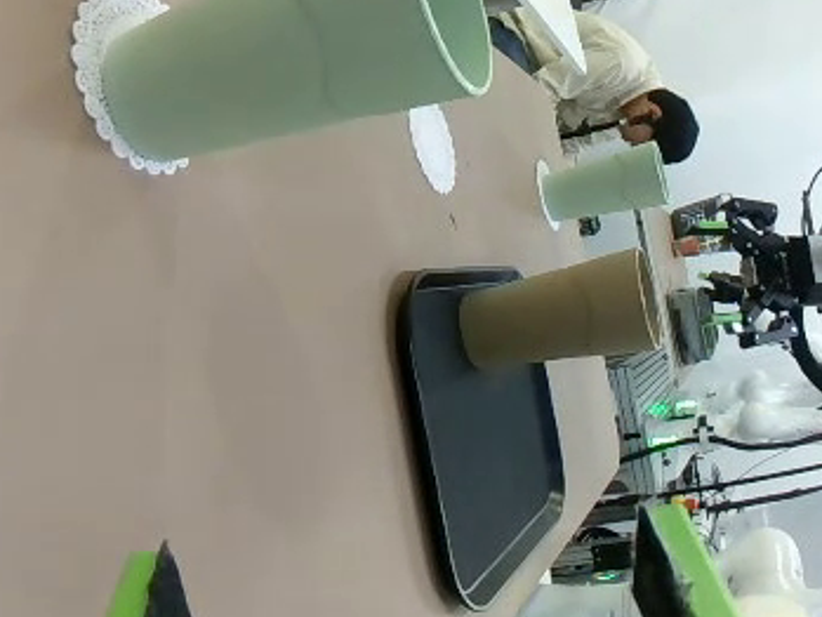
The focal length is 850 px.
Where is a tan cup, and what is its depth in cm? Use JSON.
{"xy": [594, 307], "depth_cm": 65.7}
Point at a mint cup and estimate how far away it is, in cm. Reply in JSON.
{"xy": [359, 24], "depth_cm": 30.7}
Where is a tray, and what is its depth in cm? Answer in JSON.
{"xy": [479, 422], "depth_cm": 69.8}
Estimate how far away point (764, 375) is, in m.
2.762
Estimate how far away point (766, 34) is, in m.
3.453
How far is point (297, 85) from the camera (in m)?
0.331
